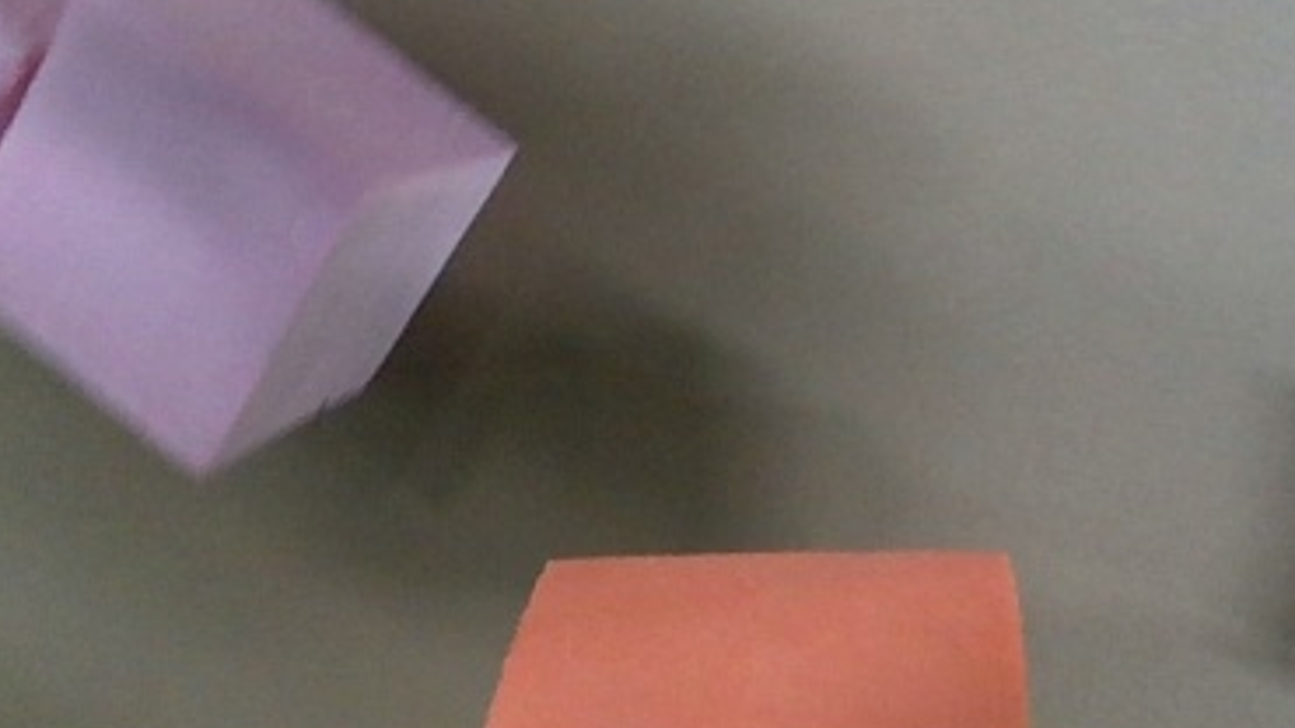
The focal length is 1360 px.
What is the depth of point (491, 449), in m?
0.287
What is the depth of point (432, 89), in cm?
26.9
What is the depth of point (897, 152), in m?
0.260
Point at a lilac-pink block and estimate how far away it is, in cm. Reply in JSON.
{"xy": [229, 194], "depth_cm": 21.6}
